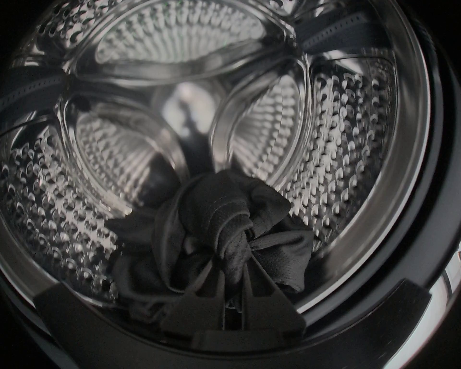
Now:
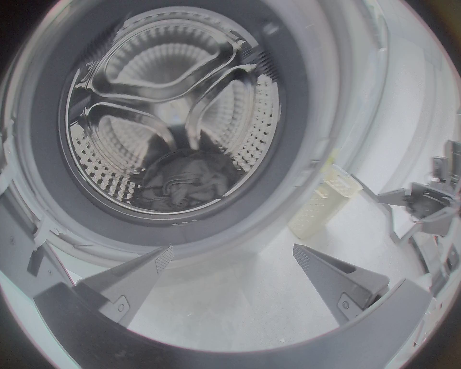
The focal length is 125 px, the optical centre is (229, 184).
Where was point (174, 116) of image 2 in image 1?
[190, 122]
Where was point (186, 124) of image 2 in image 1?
[209, 137]
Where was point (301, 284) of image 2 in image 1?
out of view
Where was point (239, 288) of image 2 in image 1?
out of view
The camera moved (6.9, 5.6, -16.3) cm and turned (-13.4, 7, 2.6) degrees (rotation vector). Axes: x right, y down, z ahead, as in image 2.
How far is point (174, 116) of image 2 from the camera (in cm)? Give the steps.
Same point in image 1: (190, 122)
Lens distortion: too large to triangulate
Depth by eye ≈ 28.5 cm
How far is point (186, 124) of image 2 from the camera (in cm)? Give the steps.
Same point in image 1: (209, 137)
Lens distortion: too large to triangulate
Depth by eye ≈ 31.0 cm
